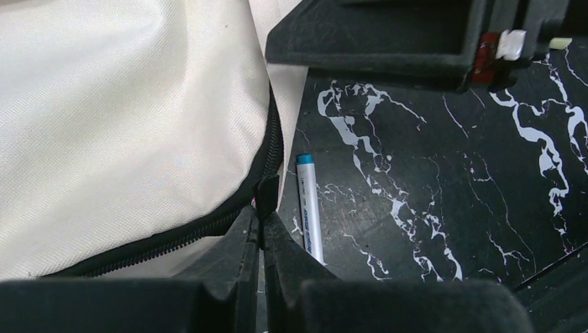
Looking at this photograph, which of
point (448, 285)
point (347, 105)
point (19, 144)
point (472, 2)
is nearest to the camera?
point (448, 285)

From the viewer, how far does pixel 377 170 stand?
0.292m

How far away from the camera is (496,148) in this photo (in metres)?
0.315

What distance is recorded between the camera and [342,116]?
0.289 m

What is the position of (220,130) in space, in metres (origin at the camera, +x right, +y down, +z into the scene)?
(-0.042, -0.020, 0.203)

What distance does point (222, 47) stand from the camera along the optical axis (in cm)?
21.2

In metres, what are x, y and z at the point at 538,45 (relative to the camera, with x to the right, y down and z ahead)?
(0.079, -0.039, 0.124)

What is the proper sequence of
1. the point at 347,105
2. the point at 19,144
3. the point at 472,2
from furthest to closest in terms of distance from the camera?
the point at 347,105 > the point at 19,144 > the point at 472,2

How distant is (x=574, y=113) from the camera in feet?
1.092

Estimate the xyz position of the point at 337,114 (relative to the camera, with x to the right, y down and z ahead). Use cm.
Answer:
(3.3, -4.0, 28.8)

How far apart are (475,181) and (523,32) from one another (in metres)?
0.212

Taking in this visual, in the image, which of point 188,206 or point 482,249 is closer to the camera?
point 188,206

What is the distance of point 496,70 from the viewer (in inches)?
5.37

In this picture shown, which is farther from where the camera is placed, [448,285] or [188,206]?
[188,206]

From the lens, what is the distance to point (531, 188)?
1.049 feet

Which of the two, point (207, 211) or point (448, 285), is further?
point (207, 211)

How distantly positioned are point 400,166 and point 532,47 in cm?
18.1

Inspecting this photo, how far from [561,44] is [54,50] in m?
0.385

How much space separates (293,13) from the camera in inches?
5.81

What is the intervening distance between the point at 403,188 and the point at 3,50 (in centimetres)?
28.1

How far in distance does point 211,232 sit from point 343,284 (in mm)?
168

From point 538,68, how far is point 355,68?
269 mm

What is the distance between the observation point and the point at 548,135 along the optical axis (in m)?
0.326
